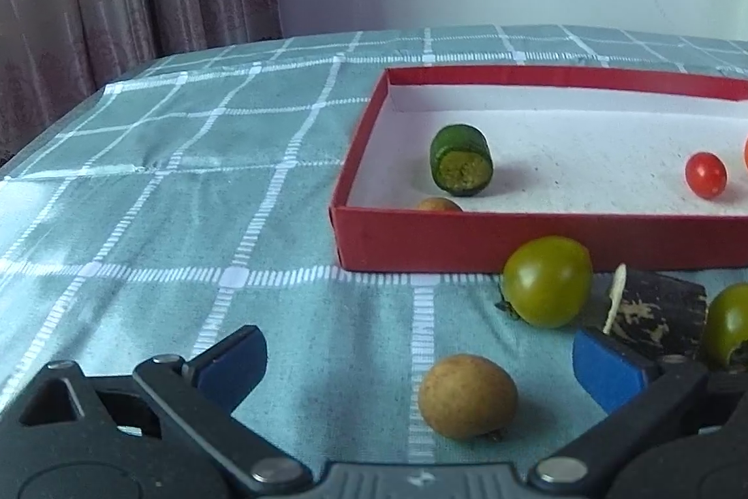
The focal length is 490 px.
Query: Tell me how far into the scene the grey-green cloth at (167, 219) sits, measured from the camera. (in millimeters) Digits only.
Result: 258
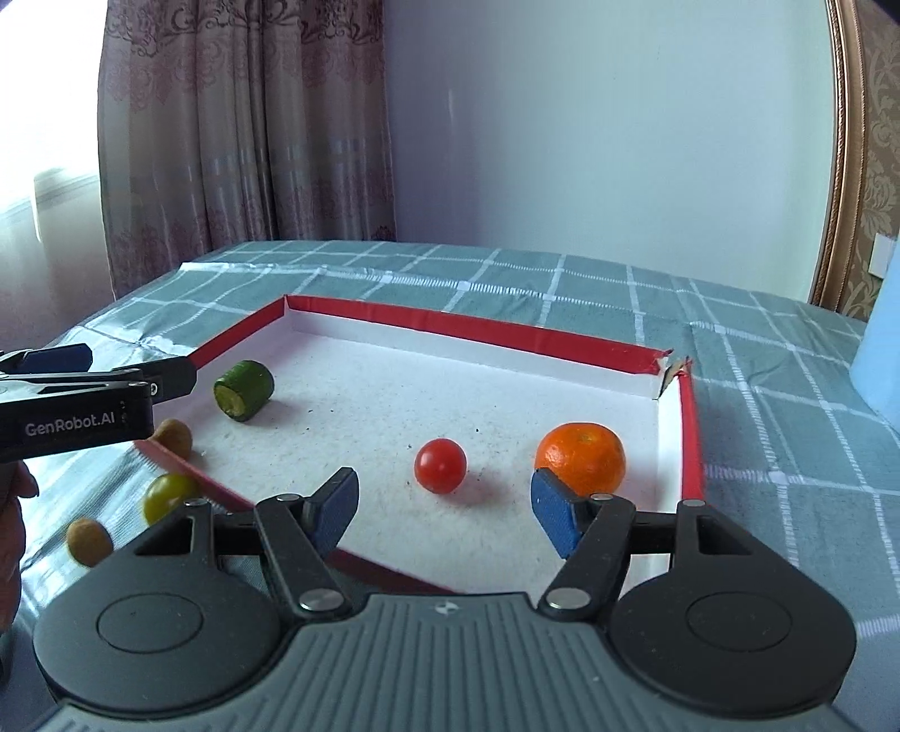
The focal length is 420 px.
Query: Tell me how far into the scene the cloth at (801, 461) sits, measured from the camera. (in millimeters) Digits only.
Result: 201
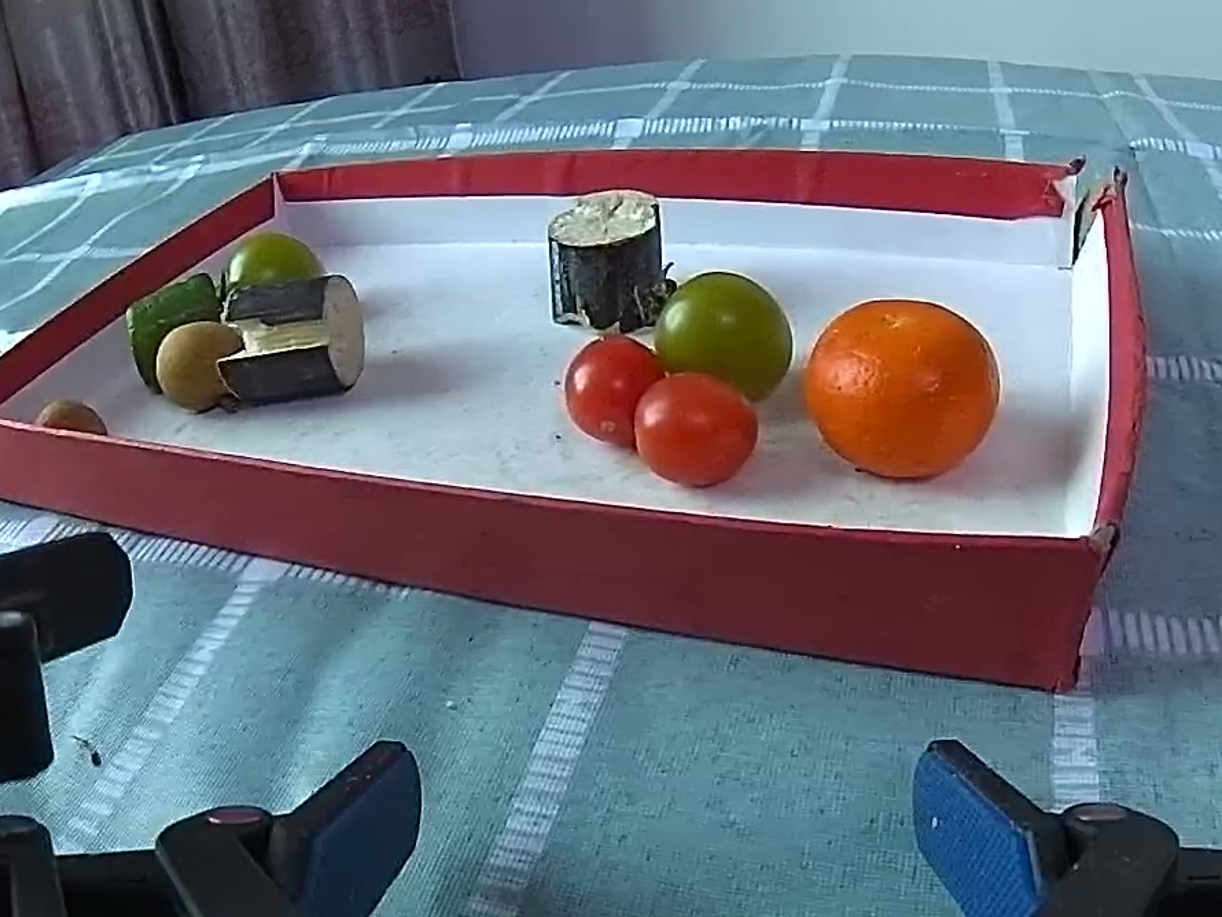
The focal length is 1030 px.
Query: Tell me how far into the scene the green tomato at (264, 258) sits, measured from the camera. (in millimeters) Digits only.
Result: 307
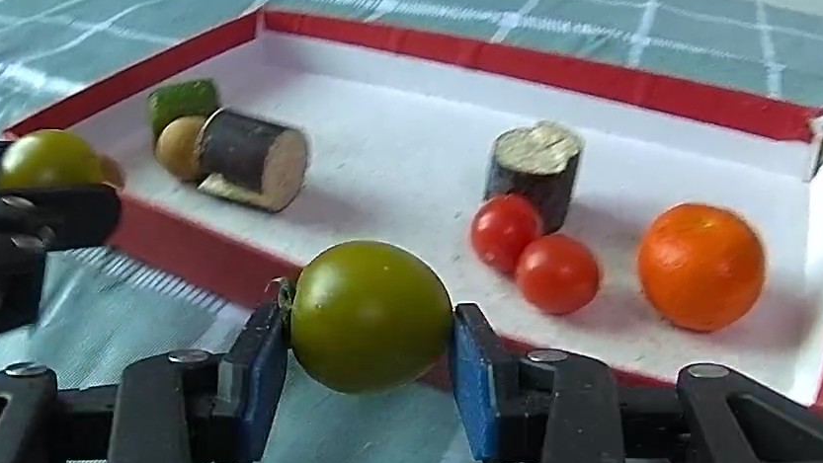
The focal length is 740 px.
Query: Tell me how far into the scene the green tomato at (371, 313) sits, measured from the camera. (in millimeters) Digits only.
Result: 131
